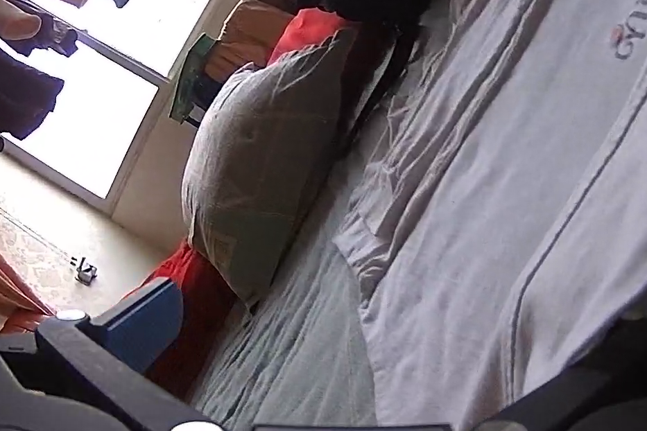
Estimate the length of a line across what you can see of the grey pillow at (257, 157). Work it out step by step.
Real span ≈ 38.5 cm
Edges: (207, 259), (314, 46)
Apparent span = √((314 − 207)² + (259 − 46)²) = 238 px
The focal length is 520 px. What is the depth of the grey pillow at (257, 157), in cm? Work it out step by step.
Distance from the camera = focal length × real span / apparent span = 520 × 38.5 / 238 = 84.1 cm
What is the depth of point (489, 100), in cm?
34.6
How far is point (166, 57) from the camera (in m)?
2.566
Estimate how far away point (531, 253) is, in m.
0.223
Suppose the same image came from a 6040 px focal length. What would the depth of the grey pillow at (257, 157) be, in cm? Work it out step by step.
Distance from the camera = focal length × real span / apparent span = 6040 × 38.5 / 238 = 977.1 cm
